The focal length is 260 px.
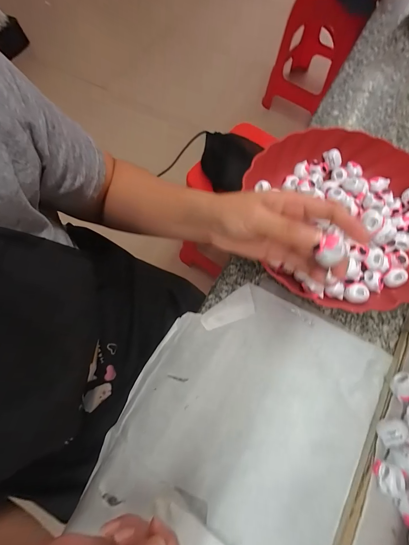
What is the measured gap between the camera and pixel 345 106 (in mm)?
429

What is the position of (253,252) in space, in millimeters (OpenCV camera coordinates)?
(47, -18, 240)

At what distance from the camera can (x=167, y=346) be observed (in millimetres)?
299

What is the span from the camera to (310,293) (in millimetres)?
275

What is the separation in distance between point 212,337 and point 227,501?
15.0 centimetres

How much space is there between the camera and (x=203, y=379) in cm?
27.8

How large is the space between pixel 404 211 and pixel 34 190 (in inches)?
15.72

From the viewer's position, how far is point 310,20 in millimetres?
1151

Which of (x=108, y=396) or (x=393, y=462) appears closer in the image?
(x=393, y=462)

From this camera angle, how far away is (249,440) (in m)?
0.258

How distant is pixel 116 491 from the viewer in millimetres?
251

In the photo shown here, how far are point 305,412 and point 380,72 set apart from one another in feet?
1.927

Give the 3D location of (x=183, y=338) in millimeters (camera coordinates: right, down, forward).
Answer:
(-21, 76, 299)

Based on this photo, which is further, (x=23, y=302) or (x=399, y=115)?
(x=399, y=115)

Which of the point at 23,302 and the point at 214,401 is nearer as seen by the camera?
the point at 23,302

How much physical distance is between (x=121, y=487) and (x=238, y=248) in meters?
0.248

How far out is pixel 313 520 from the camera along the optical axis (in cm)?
23.4

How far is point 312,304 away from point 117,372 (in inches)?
9.77

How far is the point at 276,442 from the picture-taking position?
256mm

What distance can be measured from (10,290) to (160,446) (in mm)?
194

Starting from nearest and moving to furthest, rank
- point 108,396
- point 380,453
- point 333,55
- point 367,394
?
point 380,453, point 367,394, point 108,396, point 333,55

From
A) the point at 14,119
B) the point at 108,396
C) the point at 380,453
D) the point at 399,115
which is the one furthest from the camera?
the point at 399,115

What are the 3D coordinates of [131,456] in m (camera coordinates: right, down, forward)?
(-0.069, 0.180, 0.262)
